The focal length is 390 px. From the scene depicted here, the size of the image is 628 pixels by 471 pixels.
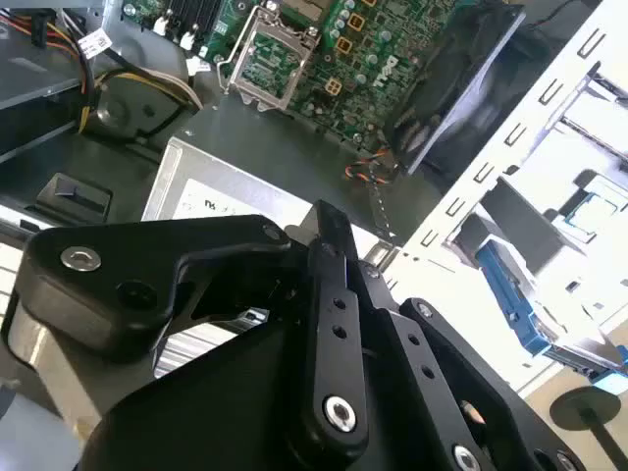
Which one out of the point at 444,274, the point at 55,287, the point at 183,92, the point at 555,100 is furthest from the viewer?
the point at 444,274

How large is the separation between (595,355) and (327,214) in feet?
0.911

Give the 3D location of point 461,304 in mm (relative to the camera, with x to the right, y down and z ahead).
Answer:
(177, 83, 462)

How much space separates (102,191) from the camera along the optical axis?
219 mm

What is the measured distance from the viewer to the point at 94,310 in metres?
0.063

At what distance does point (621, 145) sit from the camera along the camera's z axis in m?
0.349

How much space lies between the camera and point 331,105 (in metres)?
0.330

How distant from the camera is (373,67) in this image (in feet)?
1.033

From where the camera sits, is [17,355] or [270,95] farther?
[270,95]

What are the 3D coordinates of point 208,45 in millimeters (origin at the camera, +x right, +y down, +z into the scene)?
(-84, -151, 307)

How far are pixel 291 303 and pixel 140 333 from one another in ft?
0.151

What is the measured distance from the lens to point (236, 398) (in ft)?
0.212

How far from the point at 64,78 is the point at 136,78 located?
6.1cm

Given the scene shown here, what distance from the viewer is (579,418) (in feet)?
6.563

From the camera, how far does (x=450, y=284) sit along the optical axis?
44.6 centimetres

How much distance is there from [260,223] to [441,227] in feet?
0.417

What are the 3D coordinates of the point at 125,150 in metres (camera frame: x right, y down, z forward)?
(-0.175, -0.079, 0.359)

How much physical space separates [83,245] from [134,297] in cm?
1.5

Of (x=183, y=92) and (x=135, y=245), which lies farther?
(x=183, y=92)

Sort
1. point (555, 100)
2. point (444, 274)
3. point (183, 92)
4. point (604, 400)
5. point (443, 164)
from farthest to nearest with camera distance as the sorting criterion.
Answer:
1. point (604, 400)
2. point (444, 274)
3. point (183, 92)
4. point (443, 164)
5. point (555, 100)

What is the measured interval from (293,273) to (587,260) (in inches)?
9.28

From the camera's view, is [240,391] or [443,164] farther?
[443,164]

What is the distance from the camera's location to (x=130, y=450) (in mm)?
50
